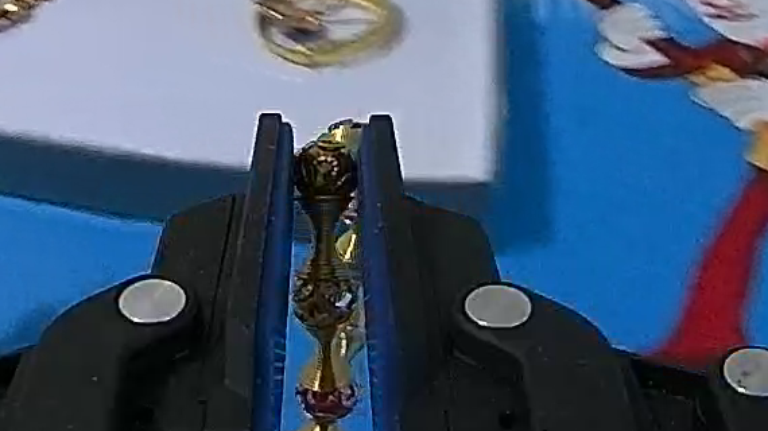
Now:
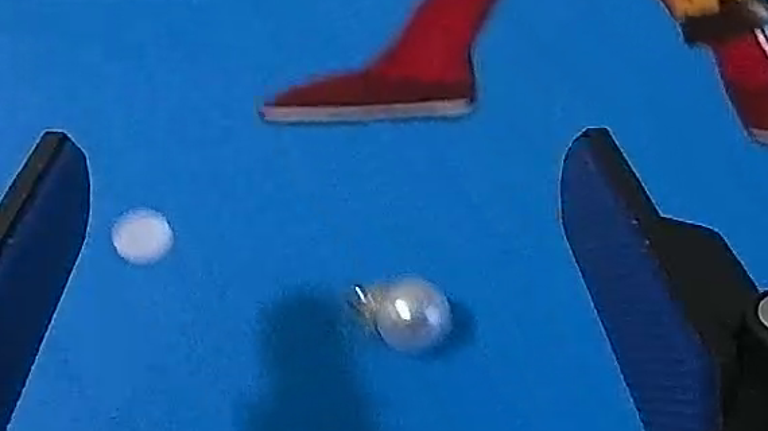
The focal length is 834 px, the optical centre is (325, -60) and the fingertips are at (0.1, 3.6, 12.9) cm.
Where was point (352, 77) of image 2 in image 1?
[654, 357]
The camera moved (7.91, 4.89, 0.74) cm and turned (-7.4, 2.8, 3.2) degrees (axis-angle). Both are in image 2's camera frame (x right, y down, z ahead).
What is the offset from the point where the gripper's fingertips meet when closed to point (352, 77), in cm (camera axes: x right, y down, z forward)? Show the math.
Match in image 1: (654, 357)
Lens distortion: too large to triangulate
Depth ≈ 20.6 cm
Right of the camera = (x − centre x) × depth / focal length = (352 − 325) × 20.6 / 834 = 0.7 cm
Down from the camera = (y − centre y) × depth / focal length = (77 − (-60)) × 20.6 / 834 = 3.4 cm
From the fingertips = (right, down, depth) − fingertips = (0.7, 3.4, 20.6) − (0.1, 3.6, 12.9) = (0.6, -0.2, 7.7) cm
Between the fingers? no
